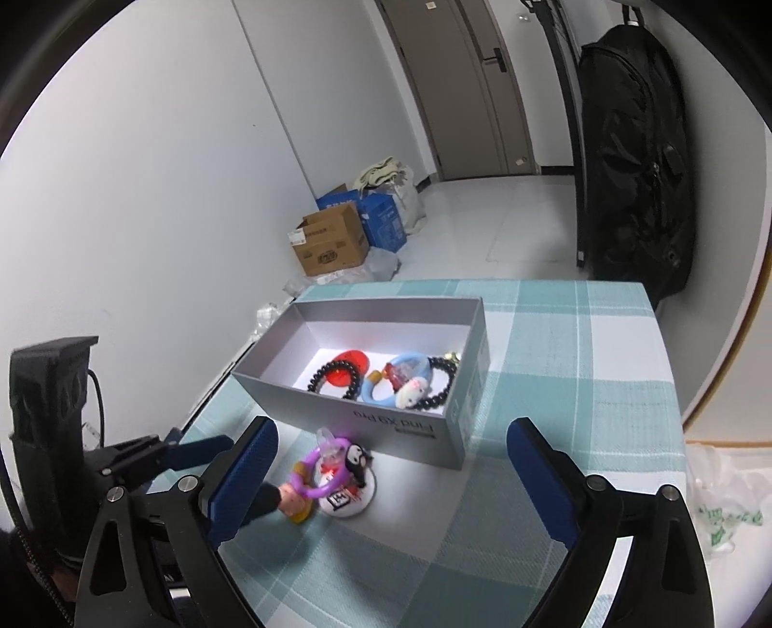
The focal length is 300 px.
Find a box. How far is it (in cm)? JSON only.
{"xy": [331, 240], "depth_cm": 108.3}
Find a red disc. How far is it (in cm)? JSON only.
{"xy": [338, 378], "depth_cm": 25.7}
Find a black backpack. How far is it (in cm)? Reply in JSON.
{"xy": [631, 223], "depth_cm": 28.5}
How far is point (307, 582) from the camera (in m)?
0.131
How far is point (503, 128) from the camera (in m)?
1.734
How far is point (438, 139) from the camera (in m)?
2.025
